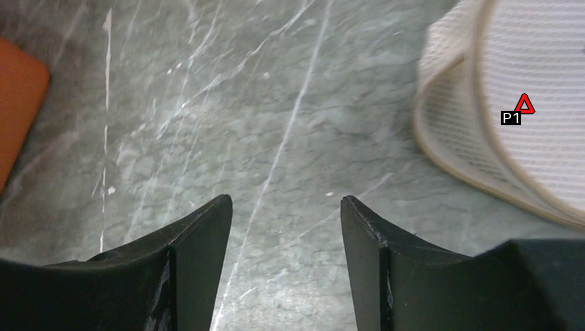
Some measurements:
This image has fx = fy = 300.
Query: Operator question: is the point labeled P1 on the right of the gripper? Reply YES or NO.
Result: YES
